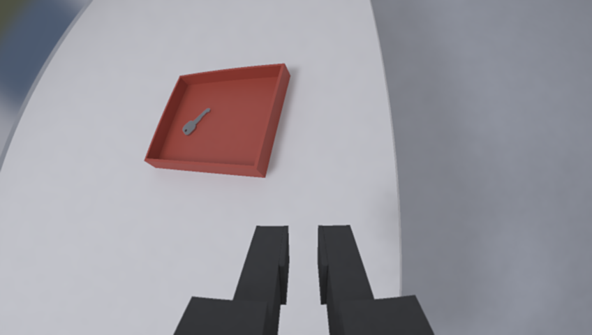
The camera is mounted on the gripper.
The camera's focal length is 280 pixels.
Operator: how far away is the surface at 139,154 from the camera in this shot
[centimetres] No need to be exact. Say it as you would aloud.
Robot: thirty-seven centimetres
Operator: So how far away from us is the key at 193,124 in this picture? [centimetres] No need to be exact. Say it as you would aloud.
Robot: thirty-five centimetres
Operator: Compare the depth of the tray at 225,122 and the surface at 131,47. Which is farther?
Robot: the surface at 131,47
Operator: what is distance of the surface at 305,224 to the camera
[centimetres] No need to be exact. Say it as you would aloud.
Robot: twenty-six centimetres
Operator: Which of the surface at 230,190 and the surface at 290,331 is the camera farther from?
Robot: the surface at 230,190
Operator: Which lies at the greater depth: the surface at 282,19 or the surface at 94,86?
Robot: the surface at 94,86
